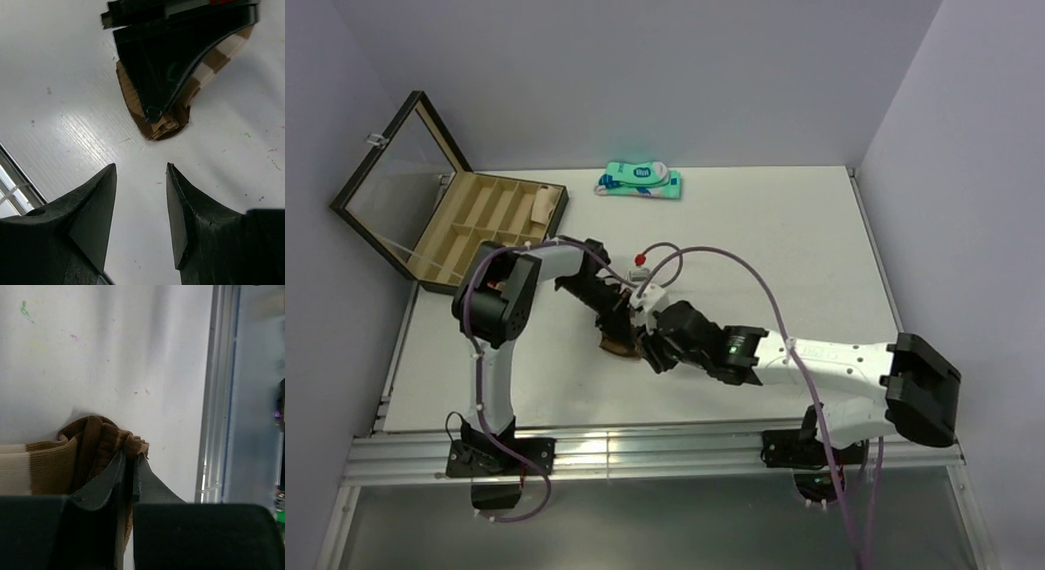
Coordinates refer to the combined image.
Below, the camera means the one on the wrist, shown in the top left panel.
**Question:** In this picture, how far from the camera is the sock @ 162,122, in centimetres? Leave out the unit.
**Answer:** 22.6

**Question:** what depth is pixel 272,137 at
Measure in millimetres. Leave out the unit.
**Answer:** 241

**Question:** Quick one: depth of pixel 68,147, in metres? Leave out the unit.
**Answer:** 0.266

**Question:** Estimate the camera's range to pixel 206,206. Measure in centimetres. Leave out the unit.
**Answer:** 8.1

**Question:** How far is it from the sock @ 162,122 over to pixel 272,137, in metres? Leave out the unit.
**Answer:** 0.120

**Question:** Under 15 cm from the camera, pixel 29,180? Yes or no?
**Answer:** no

